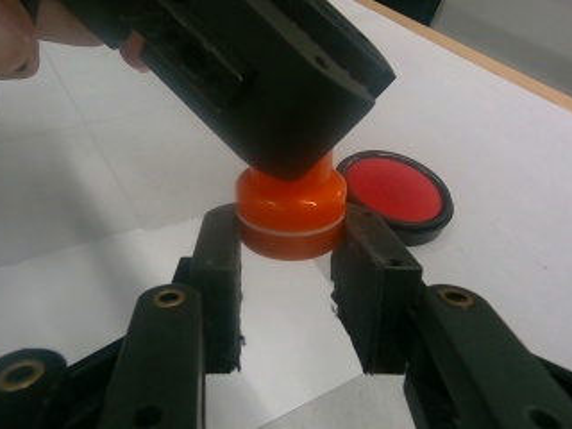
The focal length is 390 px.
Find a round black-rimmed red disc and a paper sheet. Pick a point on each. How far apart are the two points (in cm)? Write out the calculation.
Round black-rimmed red disc: pixel (397, 188), depth ~ 22.4 cm
Paper sheet: pixel (52, 302), depth ~ 16.2 cm
Gap in the image plane ~ 17.5 cm
Depth gap = 22.4 - 16.2 = 6.2 cm
Distance = sqrt(gap in the image plane**2 + depth gap**2) = sqrt(17.5**2 + 6.2**2) = 18.6 cm
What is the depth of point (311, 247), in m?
0.081
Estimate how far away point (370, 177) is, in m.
0.228
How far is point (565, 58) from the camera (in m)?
1.288
